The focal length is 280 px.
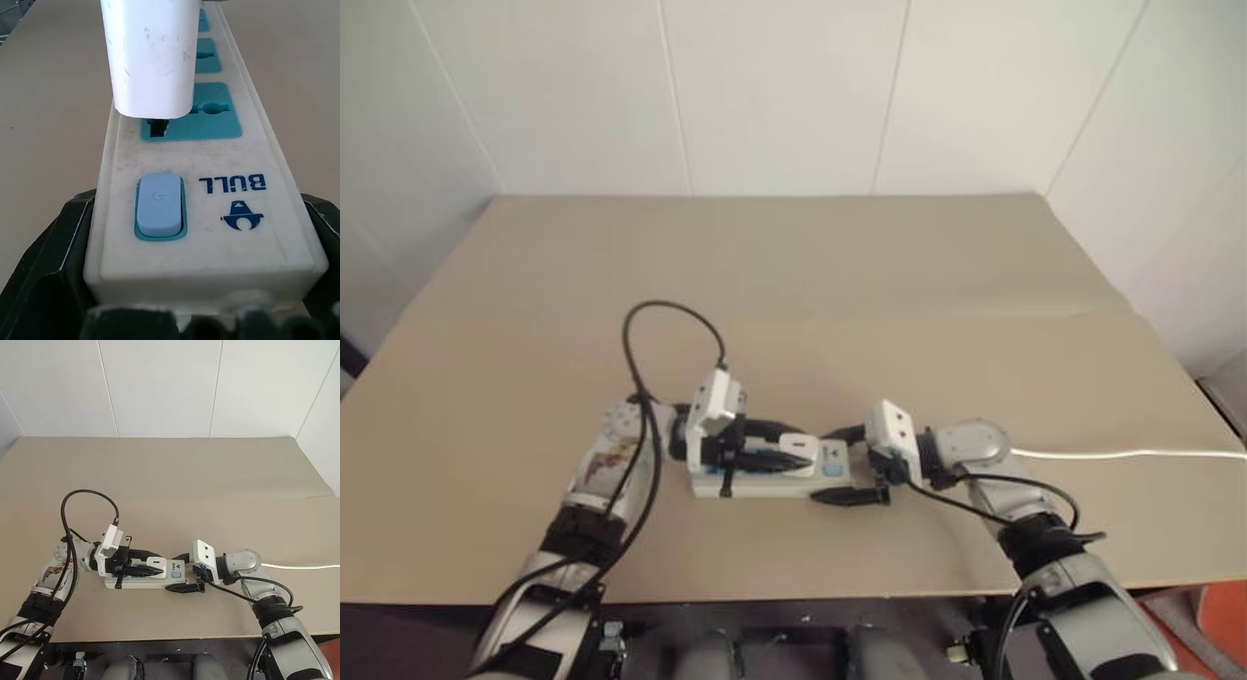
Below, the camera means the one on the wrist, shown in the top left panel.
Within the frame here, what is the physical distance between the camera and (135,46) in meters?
0.066

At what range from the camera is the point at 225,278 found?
2.43 inches

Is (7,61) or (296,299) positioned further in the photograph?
(7,61)

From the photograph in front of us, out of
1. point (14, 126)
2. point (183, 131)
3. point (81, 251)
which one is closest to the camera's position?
point (81, 251)

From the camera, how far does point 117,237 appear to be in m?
0.067

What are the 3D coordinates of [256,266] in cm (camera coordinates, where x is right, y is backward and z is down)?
(1.9, -6.2, 2.1)

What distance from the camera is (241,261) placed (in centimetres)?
6.2

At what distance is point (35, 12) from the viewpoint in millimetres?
254

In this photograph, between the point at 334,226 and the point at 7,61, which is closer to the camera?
the point at 334,226

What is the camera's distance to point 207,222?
0.068 metres

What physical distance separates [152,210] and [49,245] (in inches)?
0.98

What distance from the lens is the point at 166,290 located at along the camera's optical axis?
6.4 centimetres

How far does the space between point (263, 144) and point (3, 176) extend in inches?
4.68

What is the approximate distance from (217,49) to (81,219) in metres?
0.094

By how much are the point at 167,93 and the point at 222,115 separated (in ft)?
0.085

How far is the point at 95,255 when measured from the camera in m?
0.064

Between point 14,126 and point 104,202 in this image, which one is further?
point 14,126

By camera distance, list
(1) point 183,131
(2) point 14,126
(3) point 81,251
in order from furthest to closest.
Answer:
(2) point 14,126, (1) point 183,131, (3) point 81,251

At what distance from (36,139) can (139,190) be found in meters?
0.103

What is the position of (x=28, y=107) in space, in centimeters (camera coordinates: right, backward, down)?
(-8.6, -16.8, -3.8)

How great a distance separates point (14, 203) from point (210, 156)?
0.092 m

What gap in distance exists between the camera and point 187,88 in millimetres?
76

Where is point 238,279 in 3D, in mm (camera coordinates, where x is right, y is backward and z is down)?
(15, -62, 24)
